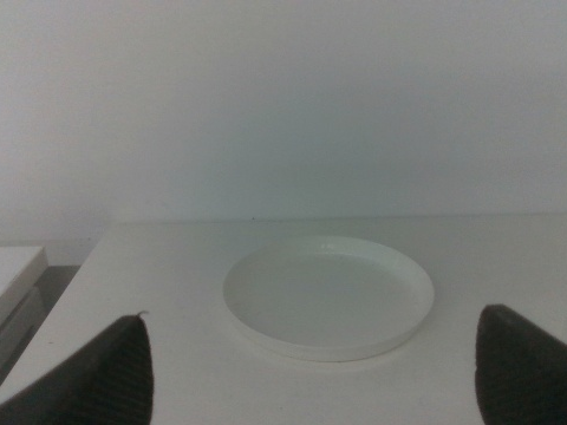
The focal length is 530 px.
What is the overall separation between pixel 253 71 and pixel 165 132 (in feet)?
0.395

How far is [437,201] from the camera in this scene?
2.092ft

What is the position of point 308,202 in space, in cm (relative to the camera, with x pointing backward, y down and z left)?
(-63.9, -1.2, -3.0)

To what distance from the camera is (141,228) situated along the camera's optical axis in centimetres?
63.3

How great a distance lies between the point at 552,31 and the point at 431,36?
0.418ft

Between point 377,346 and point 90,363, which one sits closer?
point 90,363

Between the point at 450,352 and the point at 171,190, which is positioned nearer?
the point at 450,352

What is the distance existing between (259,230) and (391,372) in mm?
271

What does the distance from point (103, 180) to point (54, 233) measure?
9.5cm

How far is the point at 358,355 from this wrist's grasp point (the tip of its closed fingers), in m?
0.295

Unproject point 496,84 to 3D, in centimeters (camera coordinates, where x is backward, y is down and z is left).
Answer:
(-58.2, -14.1, -23.4)

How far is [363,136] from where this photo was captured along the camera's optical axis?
60.6 cm

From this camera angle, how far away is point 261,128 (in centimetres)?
60.3

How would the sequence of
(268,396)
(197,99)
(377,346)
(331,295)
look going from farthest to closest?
(197,99)
(331,295)
(377,346)
(268,396)

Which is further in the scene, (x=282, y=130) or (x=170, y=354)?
(x=282, y=130)

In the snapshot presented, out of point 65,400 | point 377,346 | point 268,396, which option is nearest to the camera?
point 65,400

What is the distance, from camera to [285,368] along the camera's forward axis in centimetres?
39.5

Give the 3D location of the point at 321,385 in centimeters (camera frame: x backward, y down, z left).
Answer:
(-37.7, 12.3, -2.7)

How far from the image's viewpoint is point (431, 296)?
45.4 centimetres

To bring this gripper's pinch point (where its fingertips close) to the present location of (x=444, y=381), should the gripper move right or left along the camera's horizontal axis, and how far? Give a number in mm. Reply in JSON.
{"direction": "right", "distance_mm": 106}

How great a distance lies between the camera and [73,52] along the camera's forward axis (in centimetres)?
57.2

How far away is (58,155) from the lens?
2.023ft

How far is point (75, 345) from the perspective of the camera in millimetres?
428

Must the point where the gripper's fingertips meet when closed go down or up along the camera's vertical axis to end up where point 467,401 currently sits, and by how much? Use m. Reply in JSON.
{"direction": "down", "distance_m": 0.099}

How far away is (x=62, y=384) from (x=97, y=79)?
549 mm

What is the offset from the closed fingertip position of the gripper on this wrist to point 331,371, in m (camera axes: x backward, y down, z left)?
(-0.272, 0.087, -0.027)

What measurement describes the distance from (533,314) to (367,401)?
18.1cm
